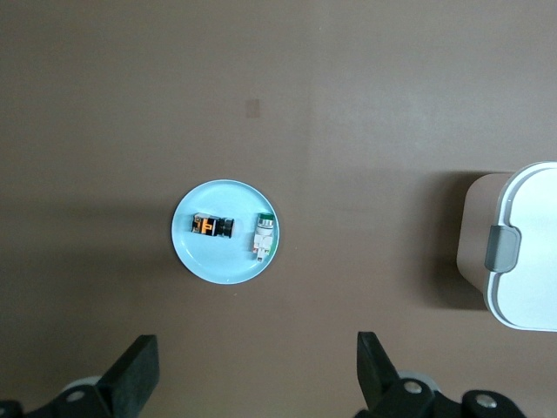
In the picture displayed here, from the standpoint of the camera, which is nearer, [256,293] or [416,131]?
[416,131]

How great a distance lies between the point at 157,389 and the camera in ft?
2.120

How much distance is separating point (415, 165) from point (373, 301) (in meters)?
0.257

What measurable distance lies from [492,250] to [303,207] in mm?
291

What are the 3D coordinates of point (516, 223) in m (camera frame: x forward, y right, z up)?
(0.448, 0.315, -0.014)

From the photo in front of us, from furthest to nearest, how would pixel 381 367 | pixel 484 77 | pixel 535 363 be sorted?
1. pixel 535 363
2. pixel 484 77
3. pixel 381 367

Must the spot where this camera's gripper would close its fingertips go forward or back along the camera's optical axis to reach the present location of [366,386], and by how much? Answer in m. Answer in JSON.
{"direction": "back", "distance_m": 0.032}

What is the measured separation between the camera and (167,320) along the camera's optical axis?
0.624 meters

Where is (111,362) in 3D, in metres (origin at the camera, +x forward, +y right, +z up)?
(0.635, -0.322, -0.285)

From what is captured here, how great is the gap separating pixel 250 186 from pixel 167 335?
0.323 meters

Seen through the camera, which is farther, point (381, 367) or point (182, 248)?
point (182, 248)

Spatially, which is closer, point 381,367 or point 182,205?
point 381,367

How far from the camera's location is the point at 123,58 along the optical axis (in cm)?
54.7

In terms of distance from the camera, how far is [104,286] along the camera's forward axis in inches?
24.04

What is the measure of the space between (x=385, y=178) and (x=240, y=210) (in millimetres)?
260

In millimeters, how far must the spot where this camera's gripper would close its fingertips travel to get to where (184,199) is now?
446

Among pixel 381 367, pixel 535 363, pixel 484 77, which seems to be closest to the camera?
pixel 381 367

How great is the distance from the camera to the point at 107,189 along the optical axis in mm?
582

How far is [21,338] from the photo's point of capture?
623mm

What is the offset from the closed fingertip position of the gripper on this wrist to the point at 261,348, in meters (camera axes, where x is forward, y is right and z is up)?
(0.472, -0.027, -0.195)

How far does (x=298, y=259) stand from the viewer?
609 mm

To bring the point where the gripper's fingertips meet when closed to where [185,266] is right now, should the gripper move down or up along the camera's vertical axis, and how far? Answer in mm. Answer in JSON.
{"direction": "down", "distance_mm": 35}

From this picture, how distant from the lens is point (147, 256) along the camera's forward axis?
0.604 metres

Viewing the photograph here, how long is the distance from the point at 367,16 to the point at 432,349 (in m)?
0.608

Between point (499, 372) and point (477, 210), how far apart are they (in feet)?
1.179

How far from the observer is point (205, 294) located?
61.8 centimetres

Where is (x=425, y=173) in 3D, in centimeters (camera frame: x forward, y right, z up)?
(58.8, 25.1, 6.8)
